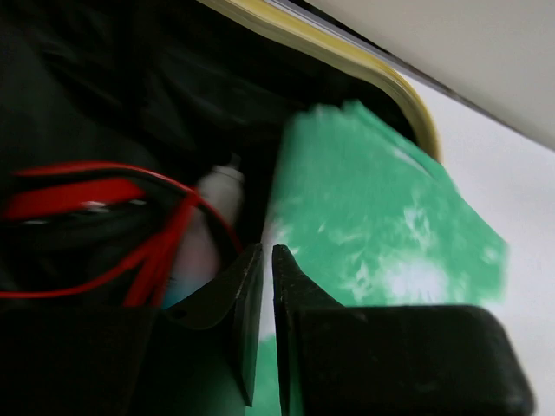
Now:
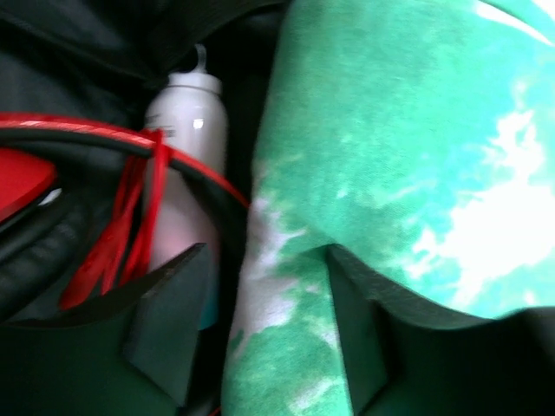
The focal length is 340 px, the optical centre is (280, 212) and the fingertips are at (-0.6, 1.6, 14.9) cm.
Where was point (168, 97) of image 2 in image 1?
[210, 177]
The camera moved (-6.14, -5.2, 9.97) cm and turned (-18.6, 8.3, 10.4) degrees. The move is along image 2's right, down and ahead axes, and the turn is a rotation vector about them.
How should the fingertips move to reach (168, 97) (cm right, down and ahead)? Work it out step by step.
Match in image 1: (210, 177)
Lens distortion: small
With the camera's turn undone = (210, 177) rotated by (18.6, -8.3, -10.4) degrees = (131, 74)
Disparity in x = 131 - 168 = -37 px
Pixels from centre = 131 - 280 = -149 px
Depth = (focal length * move right - pixels from centre * move ahead) / disparity = (340 * (-6.14) - (-149) * 9.97) / (-37) = (-2087.6 - (-1485.53)) / (-37) = -602.07 / (-37) = 16.3 cm
Right of the camera = (x - centre x) * depth / focal length = (168 - 280) * 16.3 / 340 = -5.4 cm
Down from the camera = (y - centre y) * depth / focal length = (97 - 212) * 16.3 / 340 = -5.5 cm
From the fingertips = (right, down, depth) - fingertips = (-5.4, -5.5, 16.3) - (-0.6, 1.6, 14.9) = (-4.8, -7.1, 1.4) cm
Would closing now pinch that exact spot? no
